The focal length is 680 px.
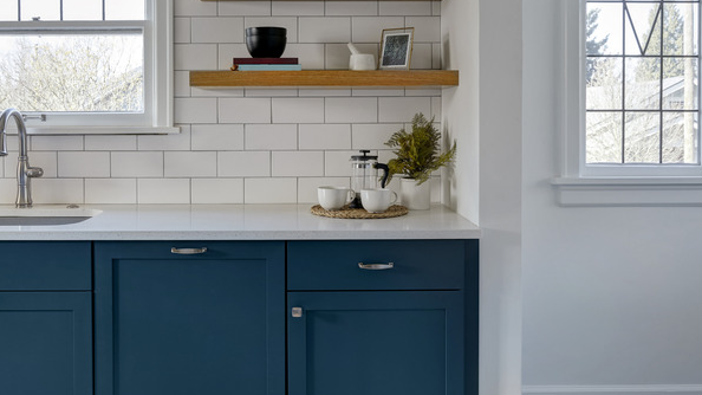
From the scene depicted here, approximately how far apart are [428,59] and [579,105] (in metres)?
0.72

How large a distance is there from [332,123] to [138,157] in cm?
84

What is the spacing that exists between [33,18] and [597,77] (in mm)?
2493

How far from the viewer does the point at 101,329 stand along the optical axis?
7.17ft

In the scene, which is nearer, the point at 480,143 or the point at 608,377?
the point at 480,143

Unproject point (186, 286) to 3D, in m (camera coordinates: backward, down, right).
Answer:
(-2.20, 0.29, -0.54)

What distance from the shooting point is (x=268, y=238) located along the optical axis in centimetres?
218

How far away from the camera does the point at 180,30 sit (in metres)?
2.82

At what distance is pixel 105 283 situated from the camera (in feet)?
7.14

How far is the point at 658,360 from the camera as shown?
3.19m

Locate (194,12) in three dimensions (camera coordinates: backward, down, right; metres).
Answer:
(-2.82, -0.77, -0.66)

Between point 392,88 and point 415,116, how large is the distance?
0.22m

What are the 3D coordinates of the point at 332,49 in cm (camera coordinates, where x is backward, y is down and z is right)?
(-288, -63, -8)

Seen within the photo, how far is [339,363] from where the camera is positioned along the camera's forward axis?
2.25 m

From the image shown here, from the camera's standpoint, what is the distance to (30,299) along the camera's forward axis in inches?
85.1

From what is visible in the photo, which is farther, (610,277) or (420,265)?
(610,277)

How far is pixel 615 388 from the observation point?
318cm

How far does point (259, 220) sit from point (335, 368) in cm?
57

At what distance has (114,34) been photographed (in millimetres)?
2860

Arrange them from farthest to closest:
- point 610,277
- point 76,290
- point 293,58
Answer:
point 610,277 → point 293,58 → point 76,290

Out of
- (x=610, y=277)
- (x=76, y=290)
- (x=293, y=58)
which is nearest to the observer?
(x=76, y=290)

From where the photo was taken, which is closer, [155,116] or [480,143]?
[480,143]

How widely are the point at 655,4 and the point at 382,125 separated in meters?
1.38
